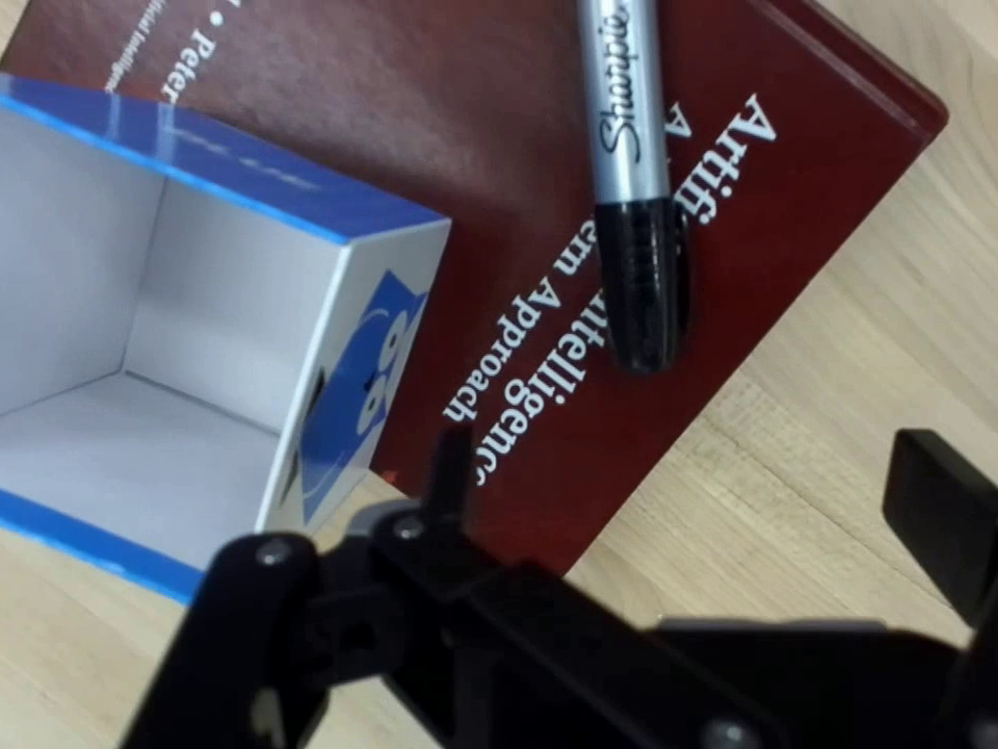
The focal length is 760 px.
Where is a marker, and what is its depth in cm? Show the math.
Position in the image: (636, 214)
Opposite edges: (594, 189), (668, 180)
Span in pixels = sqrt((668 - 594)**2 + (189 - 180)**2) = 75 px
Physical span ~ 2.0 cm
Distance = focal length * physical span / span in pixels = 760 * 2.0 / 75 = 20.3 cm
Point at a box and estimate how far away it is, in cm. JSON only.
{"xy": [156, 287], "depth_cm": 24.6}
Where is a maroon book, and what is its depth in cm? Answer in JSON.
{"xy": [419, 92], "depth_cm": 22.6}
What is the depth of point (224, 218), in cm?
23.9
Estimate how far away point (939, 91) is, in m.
0.247
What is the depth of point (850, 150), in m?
0.217
